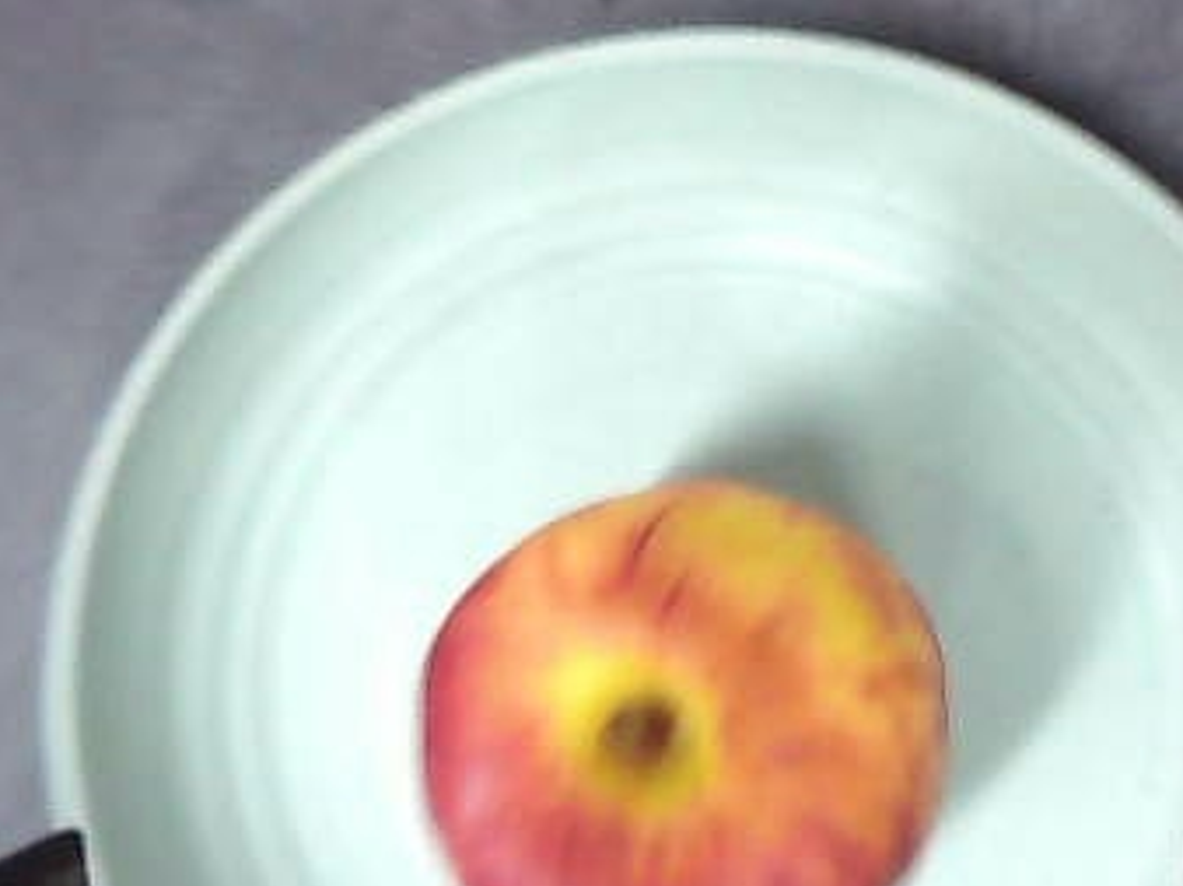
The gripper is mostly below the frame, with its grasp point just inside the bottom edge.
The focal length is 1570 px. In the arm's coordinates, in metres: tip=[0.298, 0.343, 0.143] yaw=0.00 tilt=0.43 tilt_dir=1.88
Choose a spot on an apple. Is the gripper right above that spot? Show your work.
Apple: pixel (684, 698)
Where the gripper would land: (716, 812)
Error right in the picture ≈ -0.004 m
Error up in the picture ≈ 0.013 m
Picture right, in the arm's axes = (cos(yaw), sin(yaw)) = (cos(0.00), sin(0.00)) = (1.000, 0.000)
Picture up, in the arm's axes = (-sin(yaw), cos(yaw)) = (0.000, 1.000)
Move = error right × picture right + error up × picture up = -0.004 × (1.000, 0.000) + 0.013 × (0.000, 1.000) = (-0.004, 0.013) m
New position = tip + move = (0.298, 0.343) + (-0.004, 0.013) = (0.294, 0.356) m
Distance to move = √((-0.004)² + 0.013²) = 0.014 m
Lined up (within 0.02 m)? 0.014 < 0.02, so yes
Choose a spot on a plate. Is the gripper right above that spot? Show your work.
Plate: pixel (824, 271)
Where the gripper would land: (716, 812)
Error right in the picture ≈ 0.009 m
Error up in the picture ≈ 0.078 m
Picture right, in the arm's axes = (cos(yaw), sin(yaw)) = (cos(0.00), sin(0.00)) = (1.000, 0.000)
Picture up, in the arm's axes = (-sin(yaw), cos(yaw)) = (0.000, 1.000)
Move = error right × picture right + error up × picture up = 0.009 × (1.000, 0.000) + 0.078 × (0.000, 1.000) = (0.009, 0.078) m
New position = tip + move = (0.298, 0.343) + (0.009, 0.078) = (0.307, 0.421) m
Distance to move = √(0.009² + 0.078²) = 0.079 m
Lined up (within 0.02 m)? 0.079 ≥ 0.02, so no
